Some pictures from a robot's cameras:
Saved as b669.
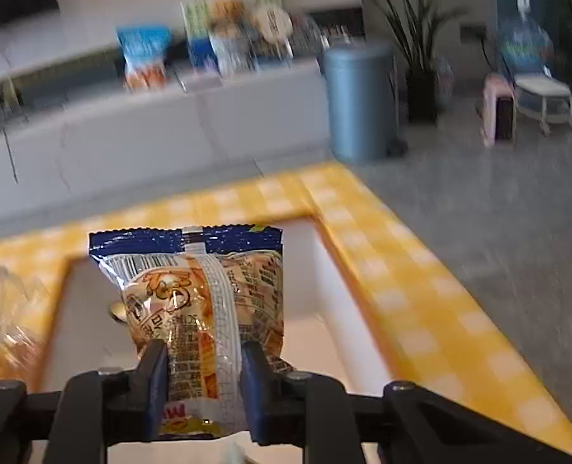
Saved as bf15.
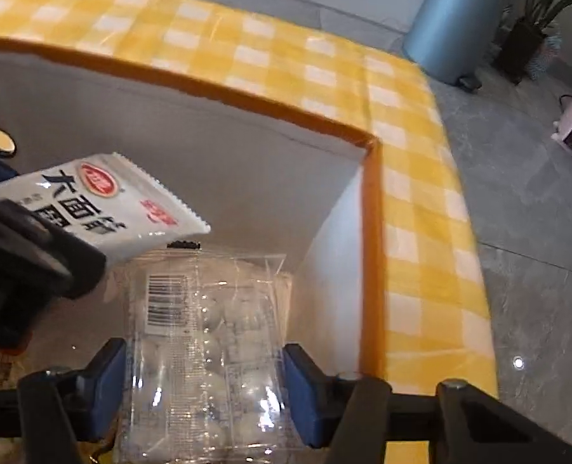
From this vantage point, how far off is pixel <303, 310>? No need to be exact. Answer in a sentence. I'd estimate 0.2m.
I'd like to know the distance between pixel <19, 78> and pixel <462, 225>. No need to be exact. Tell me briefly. 0.3m or so.
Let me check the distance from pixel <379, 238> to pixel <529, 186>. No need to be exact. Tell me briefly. About 1.3m apart.
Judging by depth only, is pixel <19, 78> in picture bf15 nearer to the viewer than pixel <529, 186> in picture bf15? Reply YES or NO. YES
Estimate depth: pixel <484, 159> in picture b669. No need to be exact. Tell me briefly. About 1.7m from the camera.
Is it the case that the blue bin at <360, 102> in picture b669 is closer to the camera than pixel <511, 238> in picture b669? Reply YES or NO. NO
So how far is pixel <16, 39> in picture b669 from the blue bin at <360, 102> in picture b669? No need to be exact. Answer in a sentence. My estimate is 1.3m.
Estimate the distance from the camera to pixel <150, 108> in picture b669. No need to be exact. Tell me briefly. 1.6m from the camera.
